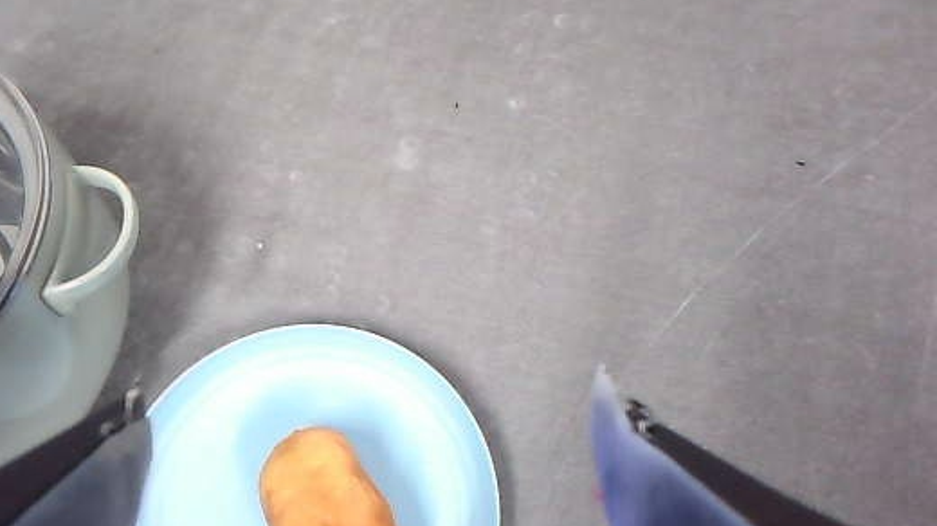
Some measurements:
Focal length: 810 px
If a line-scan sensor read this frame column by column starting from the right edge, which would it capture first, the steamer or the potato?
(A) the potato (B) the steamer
A
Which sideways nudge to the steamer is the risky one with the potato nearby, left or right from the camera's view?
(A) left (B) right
B
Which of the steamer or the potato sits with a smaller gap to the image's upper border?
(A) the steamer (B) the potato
A
